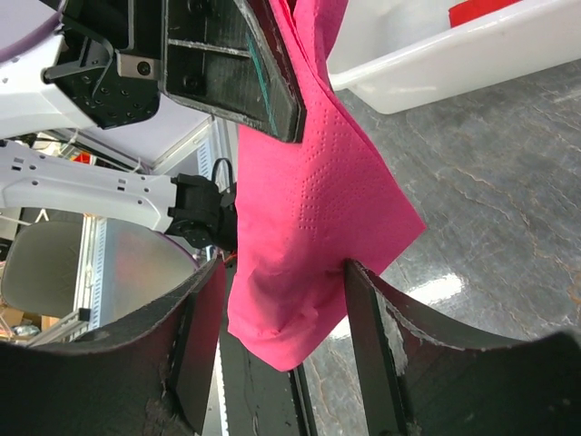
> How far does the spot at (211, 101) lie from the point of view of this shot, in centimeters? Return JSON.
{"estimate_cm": 15.0}
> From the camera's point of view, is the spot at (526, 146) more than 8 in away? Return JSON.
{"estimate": true}
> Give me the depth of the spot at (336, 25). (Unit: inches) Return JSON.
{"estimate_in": 4.7}
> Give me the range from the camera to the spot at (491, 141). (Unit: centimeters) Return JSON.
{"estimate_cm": 40.1}
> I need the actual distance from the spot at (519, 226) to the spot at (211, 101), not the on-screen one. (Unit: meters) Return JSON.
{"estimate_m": 0.342}
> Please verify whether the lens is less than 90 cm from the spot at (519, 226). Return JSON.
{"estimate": true}
